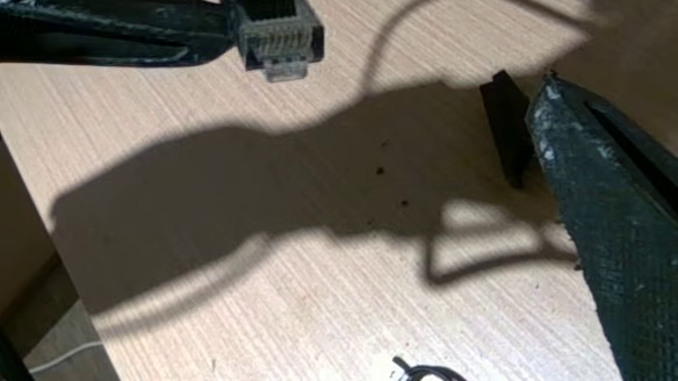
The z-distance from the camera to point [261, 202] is 47.5 centimetres.
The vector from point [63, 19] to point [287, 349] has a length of 32.4 centimetres.
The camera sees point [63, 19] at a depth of 13.3 centimetres.
